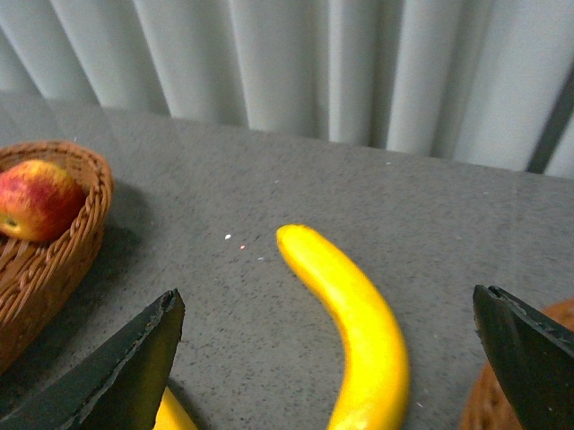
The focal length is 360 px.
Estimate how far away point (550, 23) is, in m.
0.297
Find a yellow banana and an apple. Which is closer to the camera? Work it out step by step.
Yellow banana: at (373, 394), depth ≈ 19.9 cm
Apple: at (42, 199), depth ≈ 32.5 cm
Depths: 19.9 < 32.5
Closer to the camera: yellow banana
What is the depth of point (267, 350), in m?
0.259
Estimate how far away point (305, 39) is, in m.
0.409
